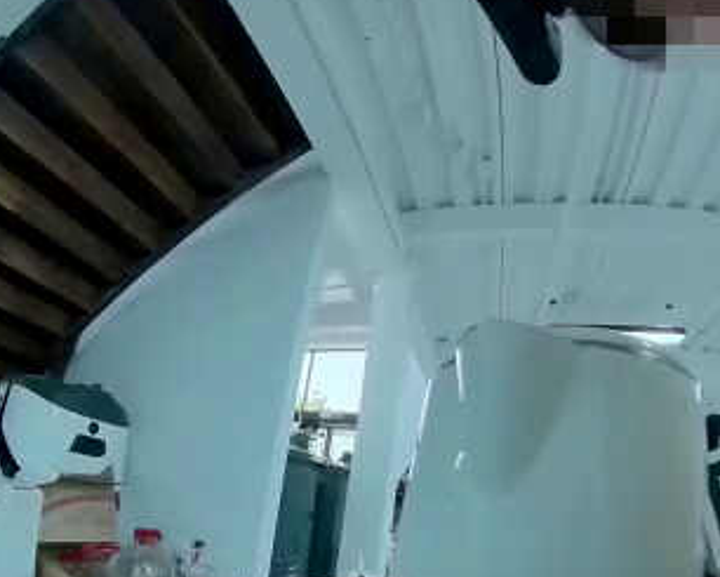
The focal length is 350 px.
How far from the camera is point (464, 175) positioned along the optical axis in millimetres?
2132

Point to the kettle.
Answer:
[554,481]

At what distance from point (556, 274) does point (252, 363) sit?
2.27 m

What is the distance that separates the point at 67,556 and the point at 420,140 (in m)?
2.43

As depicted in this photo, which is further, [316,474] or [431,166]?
[431,166]

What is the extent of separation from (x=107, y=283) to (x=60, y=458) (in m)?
1.21

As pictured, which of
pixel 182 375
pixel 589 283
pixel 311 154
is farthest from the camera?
pixel 589 283

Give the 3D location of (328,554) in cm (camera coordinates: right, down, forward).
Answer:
(-20.3, 158.2, 172.9)

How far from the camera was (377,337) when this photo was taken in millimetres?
2363

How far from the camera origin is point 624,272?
241.8cm

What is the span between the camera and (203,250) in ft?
6.64

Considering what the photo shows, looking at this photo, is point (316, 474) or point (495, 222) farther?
point (495, 222)

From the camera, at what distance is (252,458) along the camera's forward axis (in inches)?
47.81

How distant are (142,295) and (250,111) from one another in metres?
1.22

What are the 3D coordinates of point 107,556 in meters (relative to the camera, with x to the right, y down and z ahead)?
(-0.900, 0.852, 0.828)

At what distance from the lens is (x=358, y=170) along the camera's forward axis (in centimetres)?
190.5

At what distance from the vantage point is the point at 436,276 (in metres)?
2.98

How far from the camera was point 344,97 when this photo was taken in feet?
5.25
